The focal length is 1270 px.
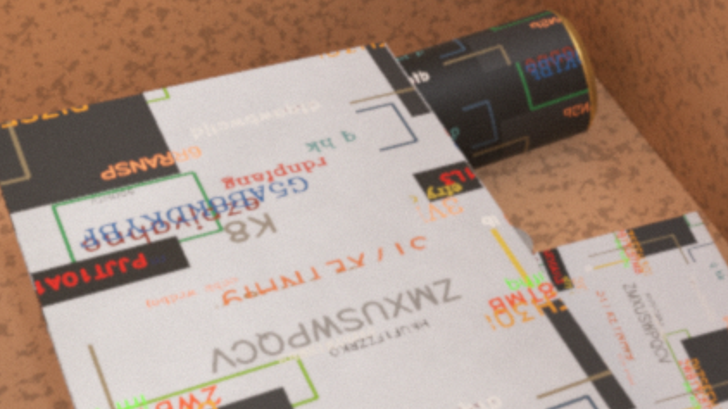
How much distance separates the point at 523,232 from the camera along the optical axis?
0.494 m

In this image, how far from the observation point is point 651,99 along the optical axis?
50.3 cm

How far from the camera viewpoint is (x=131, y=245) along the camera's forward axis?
42.2cm

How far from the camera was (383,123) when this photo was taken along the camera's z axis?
47.1 cm

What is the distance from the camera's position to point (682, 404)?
0.391 meters

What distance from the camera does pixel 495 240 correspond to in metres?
0.428

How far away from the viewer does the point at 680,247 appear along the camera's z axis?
0.439 metres
